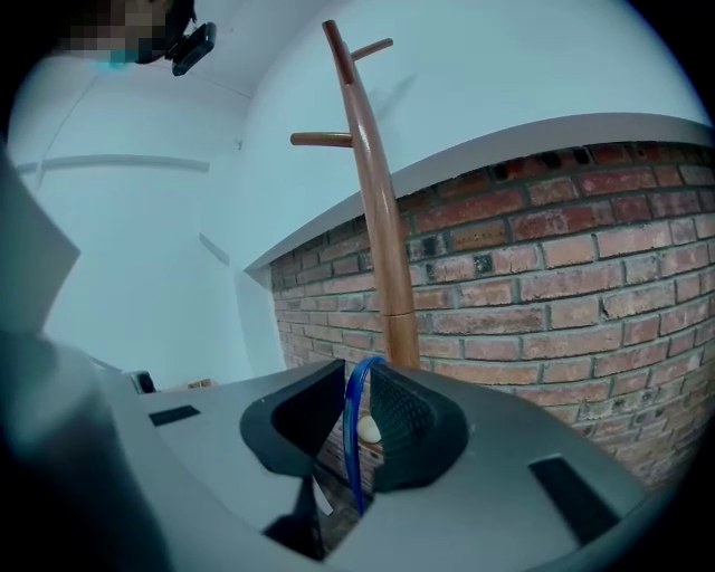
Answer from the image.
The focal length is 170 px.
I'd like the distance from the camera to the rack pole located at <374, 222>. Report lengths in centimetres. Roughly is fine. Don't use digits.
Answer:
Fourteen centimetres
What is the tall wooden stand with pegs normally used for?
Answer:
It is normally used for hanging things such as coats, hats and bags.
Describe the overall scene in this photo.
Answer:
A gripper with dark, textured jaws holds a thin blue item in front of a wooden stand with pegs. Behind them is a wall with exposed brick below and a smooth, pale surface above. The view is a wide, curved one with dark corners.
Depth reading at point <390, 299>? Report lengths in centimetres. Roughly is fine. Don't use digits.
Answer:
Fourteen centimetres
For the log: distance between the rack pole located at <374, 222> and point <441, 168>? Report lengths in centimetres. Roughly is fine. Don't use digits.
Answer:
Nineteen centimetres
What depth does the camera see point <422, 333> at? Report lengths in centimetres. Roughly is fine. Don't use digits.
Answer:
Thirty-six centimetres
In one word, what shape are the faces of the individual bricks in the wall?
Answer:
Rectangular
